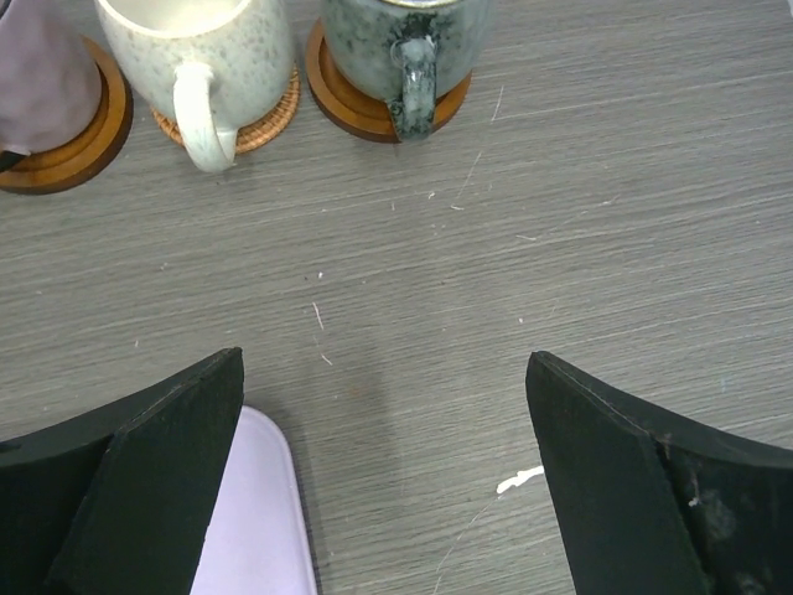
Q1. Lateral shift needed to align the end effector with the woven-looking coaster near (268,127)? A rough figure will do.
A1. left by 75 millimetres

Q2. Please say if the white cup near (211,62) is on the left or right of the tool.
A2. left

